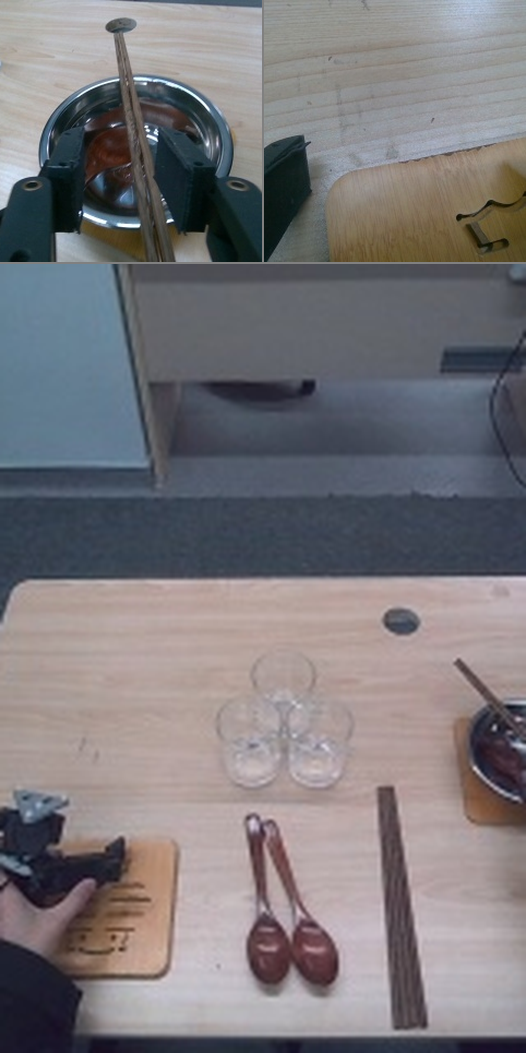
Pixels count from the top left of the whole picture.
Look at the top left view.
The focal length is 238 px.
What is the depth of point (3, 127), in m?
0.268
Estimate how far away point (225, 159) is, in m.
0.149
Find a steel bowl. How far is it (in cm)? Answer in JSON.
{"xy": [198, 109], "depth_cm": 18.6}
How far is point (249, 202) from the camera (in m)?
0.061
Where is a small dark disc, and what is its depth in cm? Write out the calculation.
Position in the image: (121, 24)
Edge pixels: (105, 26), (135, 23)
Size in pixels = sqrt((135 - 105)^2 + (26 - 23)^2) = 30 px
True size: about 4.8 cm
Distance = focal length * true size / size in pixels = 238 * 4.8 / 30 = 38.1 cm
